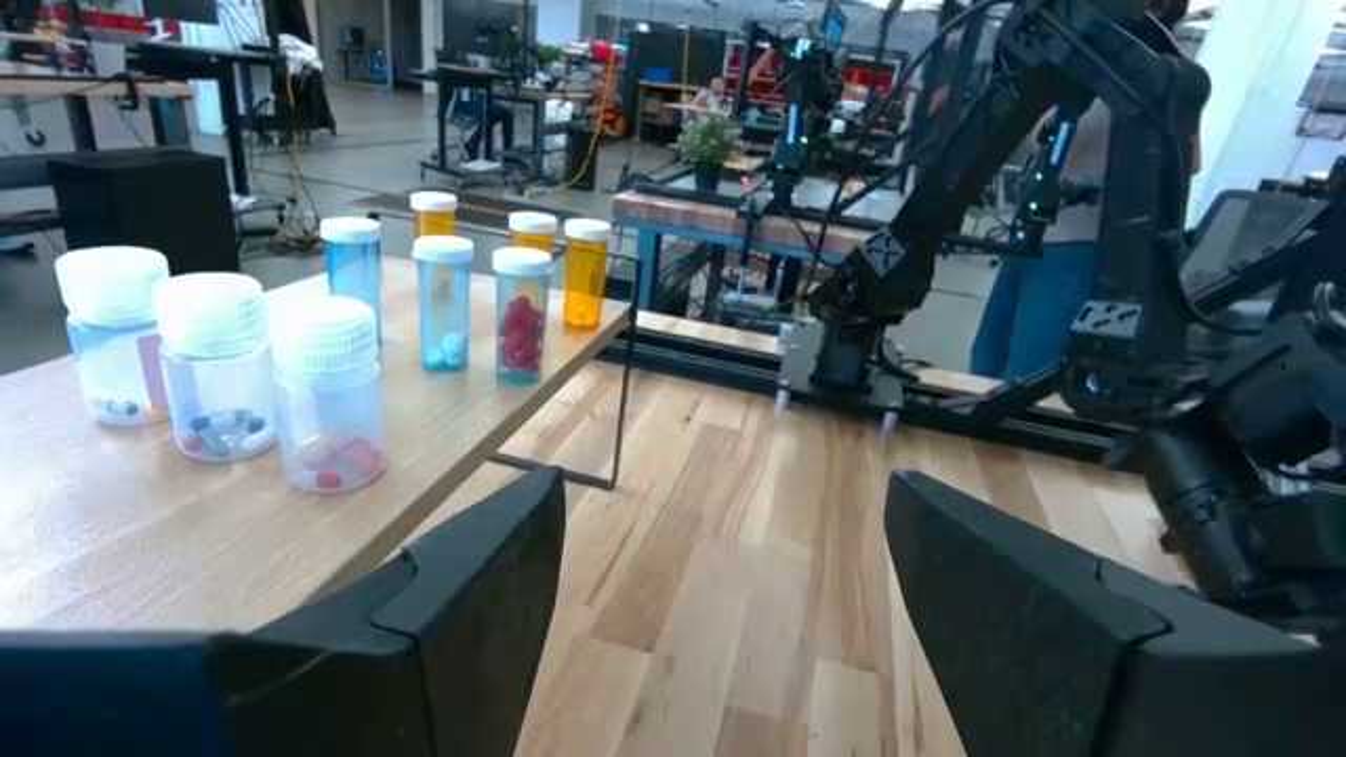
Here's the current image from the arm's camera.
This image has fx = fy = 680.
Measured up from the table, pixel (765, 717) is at 0.0 in.
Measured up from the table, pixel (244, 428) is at 6.2 in.
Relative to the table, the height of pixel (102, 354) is 7.1 in.
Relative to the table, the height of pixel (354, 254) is 7.7 in.
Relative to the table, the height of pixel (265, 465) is 5.8 in.
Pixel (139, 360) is 7.0 in above the table.
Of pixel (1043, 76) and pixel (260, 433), pixel (260, 433) is lower.
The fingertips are 9.0 in off the table.
